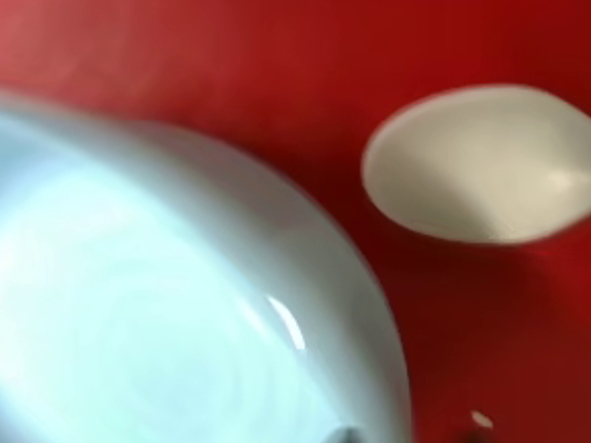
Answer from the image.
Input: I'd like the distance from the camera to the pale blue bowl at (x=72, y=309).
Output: 14 cm
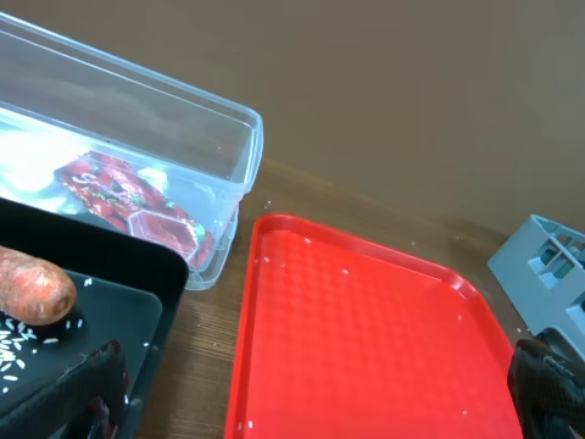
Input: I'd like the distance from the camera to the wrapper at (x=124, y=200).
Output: 33 cm
